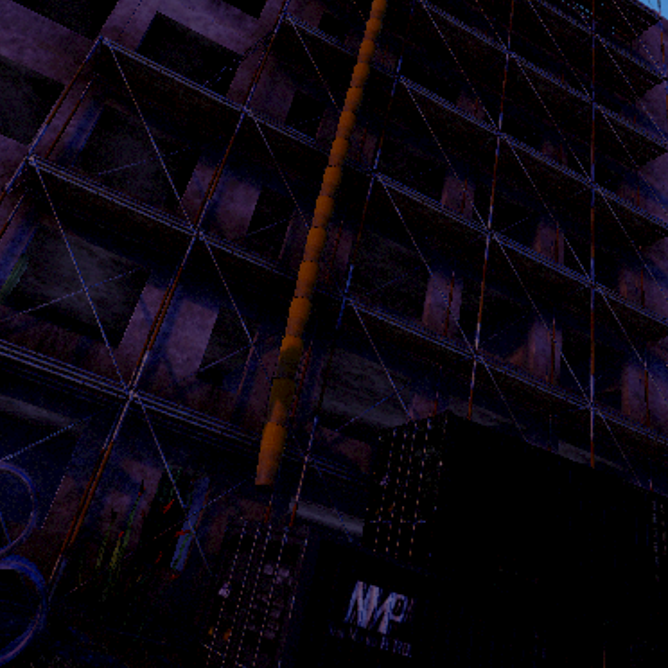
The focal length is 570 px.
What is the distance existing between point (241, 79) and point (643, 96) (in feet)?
66.4

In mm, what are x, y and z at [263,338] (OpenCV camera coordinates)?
(-1884, 71, 14780)

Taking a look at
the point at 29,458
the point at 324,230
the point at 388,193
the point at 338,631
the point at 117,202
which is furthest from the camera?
the point at 29,458

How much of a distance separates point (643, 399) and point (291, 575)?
54.7 ft

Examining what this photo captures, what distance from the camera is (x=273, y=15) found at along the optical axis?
18.2m

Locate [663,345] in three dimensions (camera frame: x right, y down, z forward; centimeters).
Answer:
(1179, 27, 2227)

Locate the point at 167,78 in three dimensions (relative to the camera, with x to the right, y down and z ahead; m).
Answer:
(-4.38, -6.72, 14.07)

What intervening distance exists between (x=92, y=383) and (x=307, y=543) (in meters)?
5.90

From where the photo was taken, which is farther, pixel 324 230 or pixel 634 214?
pixel 634 214

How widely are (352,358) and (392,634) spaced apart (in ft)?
27.1

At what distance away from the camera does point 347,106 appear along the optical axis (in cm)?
1538

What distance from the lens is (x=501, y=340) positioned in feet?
70.7

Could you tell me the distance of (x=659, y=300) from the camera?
22974 mm

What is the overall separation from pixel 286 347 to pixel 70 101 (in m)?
9.06

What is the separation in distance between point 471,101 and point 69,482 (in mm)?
18638

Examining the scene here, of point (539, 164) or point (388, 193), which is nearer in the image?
point (388, 193)

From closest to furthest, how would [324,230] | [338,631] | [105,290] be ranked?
[338,631] < [324,230] < [105,290]

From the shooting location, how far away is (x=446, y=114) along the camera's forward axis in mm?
18635

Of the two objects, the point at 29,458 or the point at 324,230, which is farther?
the point at 29,458

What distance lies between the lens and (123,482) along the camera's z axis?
41.2 ft

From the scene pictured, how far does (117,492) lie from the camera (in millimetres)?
12462

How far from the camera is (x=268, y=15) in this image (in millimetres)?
18106

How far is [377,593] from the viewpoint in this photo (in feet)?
29.5
